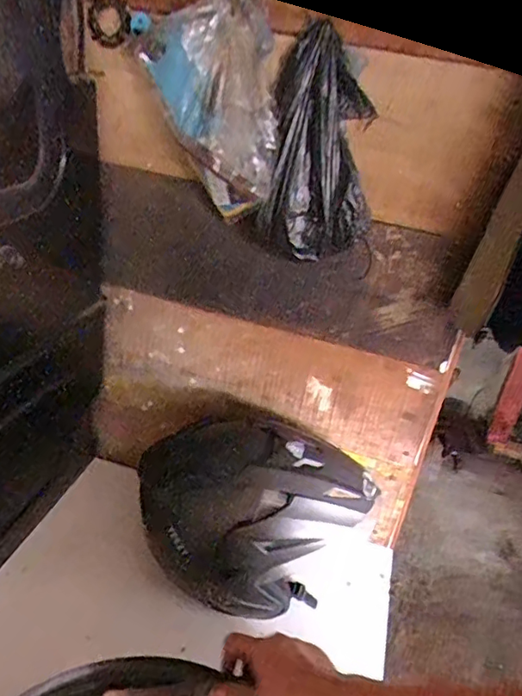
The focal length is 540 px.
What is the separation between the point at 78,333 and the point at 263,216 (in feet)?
1.309

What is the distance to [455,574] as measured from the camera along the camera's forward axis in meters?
1.737

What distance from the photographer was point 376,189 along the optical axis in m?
0.739

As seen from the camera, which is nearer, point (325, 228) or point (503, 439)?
point (325, 228)

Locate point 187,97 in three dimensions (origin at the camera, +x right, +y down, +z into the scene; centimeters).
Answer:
(-8.8, -30.0, 65.3)

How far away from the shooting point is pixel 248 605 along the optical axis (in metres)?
0.745

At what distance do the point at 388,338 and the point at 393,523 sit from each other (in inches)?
13.16

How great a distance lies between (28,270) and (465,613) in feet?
5.039

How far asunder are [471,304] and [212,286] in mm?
366

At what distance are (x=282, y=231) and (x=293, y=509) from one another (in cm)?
35.3

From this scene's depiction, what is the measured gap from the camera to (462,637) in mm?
1557

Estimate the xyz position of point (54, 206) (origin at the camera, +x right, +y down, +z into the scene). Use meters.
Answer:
(-0.300, -0.206, 0.793)

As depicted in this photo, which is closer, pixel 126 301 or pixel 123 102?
pixel 123 102

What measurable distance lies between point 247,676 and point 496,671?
51.23 inches

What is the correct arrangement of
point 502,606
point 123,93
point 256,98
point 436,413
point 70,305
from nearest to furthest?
point 256,98, point 123,93, point 436,413, point 70,305, point 502,606

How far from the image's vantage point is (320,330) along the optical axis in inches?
30.91

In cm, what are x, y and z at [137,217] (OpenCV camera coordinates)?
(-17.7, -18.7, 77.9)

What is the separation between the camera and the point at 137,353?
894 millimetres

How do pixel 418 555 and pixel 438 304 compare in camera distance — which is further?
pixel 418 555

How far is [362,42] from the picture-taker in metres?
0.599

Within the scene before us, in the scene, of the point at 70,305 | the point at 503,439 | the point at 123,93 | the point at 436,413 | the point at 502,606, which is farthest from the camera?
the point at 503,439

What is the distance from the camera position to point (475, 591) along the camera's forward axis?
1685 millimetres

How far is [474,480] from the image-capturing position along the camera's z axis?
2130 millimetres
